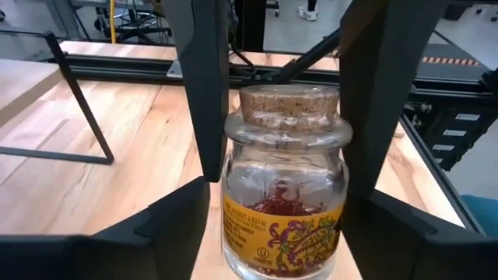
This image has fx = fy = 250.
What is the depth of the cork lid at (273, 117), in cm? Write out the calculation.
Real size ≈ 3.2 cm
Endpoints: (228, 117), (339, 117)
Apparent size = 339 − 228 = 111 px
Distance = focal length × real size ÷ apparent size = 250 × 3.2 ÷ 111 = 7.2 cm
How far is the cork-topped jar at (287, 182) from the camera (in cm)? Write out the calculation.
Real size ≈ 3.6 cm
Endpoints: (222, 178), (346, 186)
Apparent size = √((346 − 222)² + (186 − 178)²) = 124 px
Distance = focal length × real size ÷ apparent size = 250 × 3.6 ÷ 124 = 7.3 cm
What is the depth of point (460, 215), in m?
0.34
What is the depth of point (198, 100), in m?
0.07
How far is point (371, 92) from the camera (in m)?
0.07
